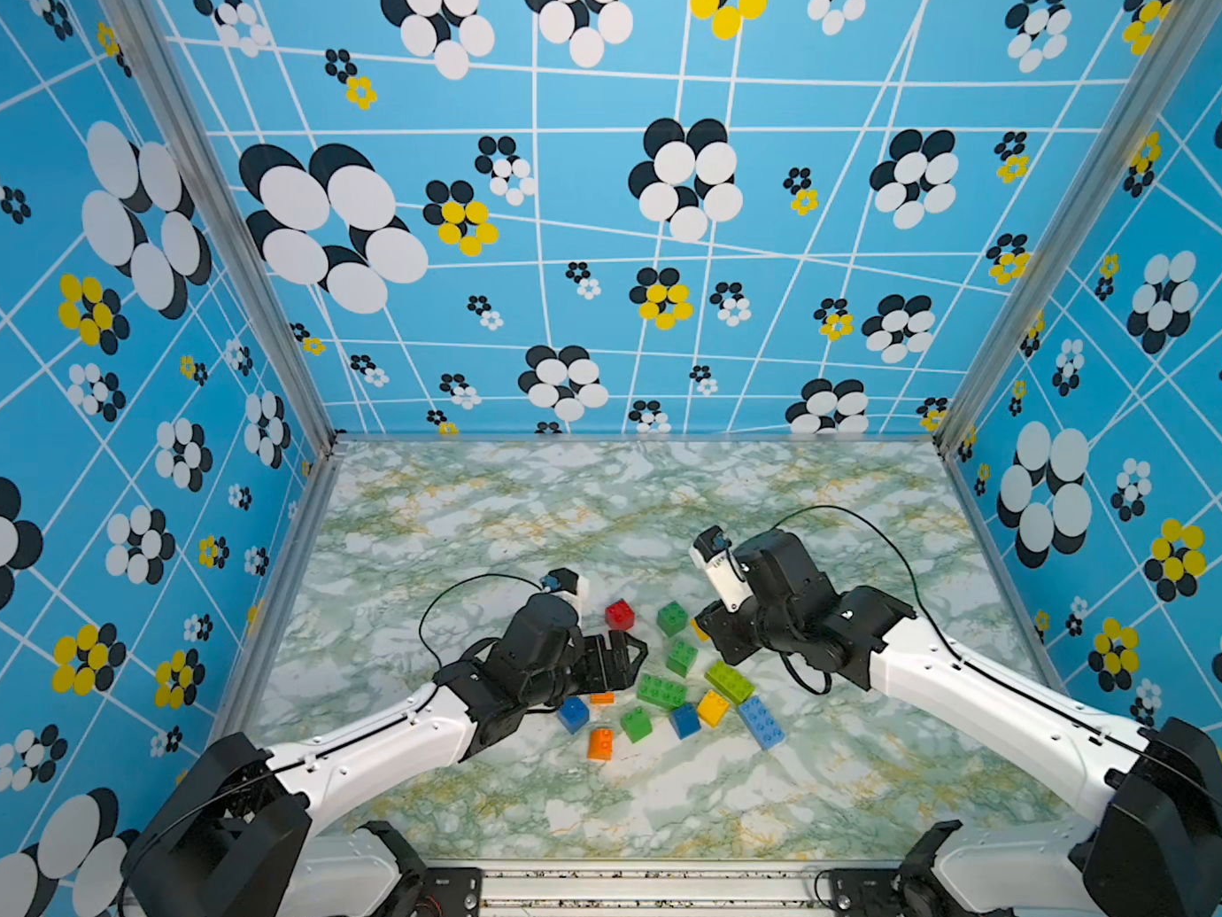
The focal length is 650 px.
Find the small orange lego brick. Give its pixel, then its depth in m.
(600, 746), 0.846 m
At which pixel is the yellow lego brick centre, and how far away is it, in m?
(713, 708), 0.882 m
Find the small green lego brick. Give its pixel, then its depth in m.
(637, 722), 0.872 m
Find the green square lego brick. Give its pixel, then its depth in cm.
(672, 617), 95.4 cm
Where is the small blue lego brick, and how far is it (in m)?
(685, 722), 0.883 m
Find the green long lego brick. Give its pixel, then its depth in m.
(656, 690), 0.901 m
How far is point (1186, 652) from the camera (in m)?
0.77
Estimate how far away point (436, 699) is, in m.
0.59
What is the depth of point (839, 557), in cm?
106.1
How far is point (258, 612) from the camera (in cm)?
104.9
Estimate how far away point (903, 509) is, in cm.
112.4
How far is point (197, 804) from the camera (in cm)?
43.8
